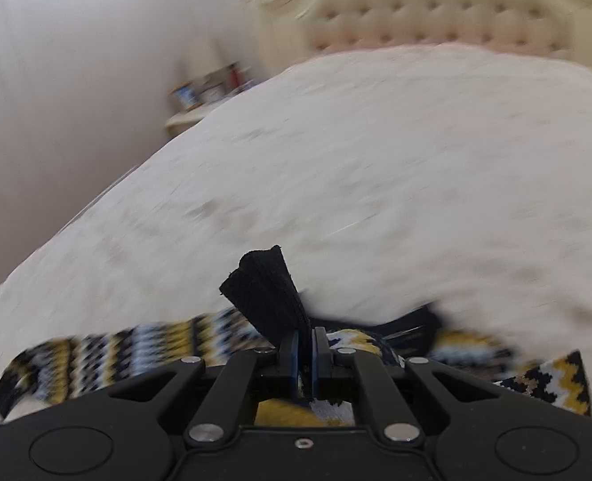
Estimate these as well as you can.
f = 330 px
Length of the straight line joining the spot at 554,57 and the tufted headboard at 435,12?
A) 27.3 centimetres
B) 54.7 centimetres
B

For the spot at 408,249 and the spot at 460,14, whose distance to the camera is larger?
A) the spot at 408,249
B) the spot at 460,14
B

How far is the tufted headboard at 435,12 from me, looking through this camera?
A) 106.7 centimetres
B) 24.0 centimetres
C) 50.5 centimetres
D) 225.1 centimetres
A

What is the Euclidean distance between the spot at 47,162 and the spot at 436,398?
A) 53.3 centimetres
B) 168.3 centimetres
C) 94.7 centimetres
B

Could you tell me how far apart the spot at 524,82 and the spot at 408,249 really are?
A) 87.0 centimetres
B) 52.5 centimetres
C) 144.1 centimetres
A

Is the spot at 554,57 further back in the scene than the spot at 436,398?
A) No
B) Yes
B

What's the range from the camera to the spot at 300,291?
A) 41.1 centimetres
B) 19.7 centimetres
A

